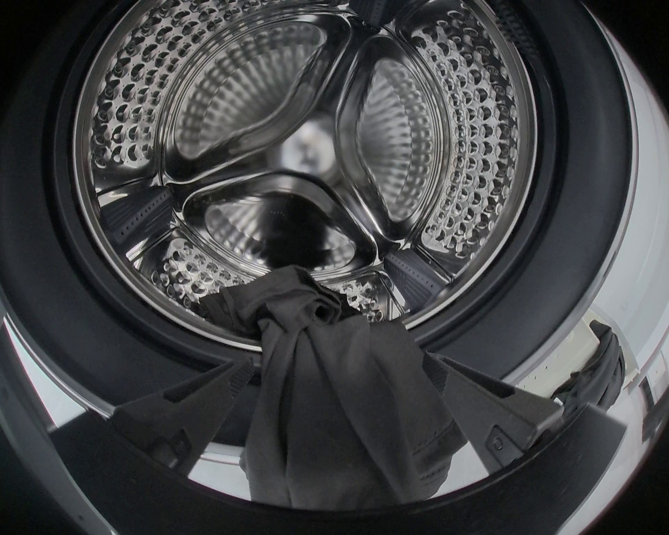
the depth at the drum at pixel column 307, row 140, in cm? 21.5cm
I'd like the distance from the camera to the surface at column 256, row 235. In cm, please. 31.3cm
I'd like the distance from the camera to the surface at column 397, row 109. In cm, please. 23.0cm
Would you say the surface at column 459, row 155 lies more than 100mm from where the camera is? yes
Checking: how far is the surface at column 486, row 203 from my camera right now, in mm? 211mm
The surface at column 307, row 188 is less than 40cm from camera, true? yes
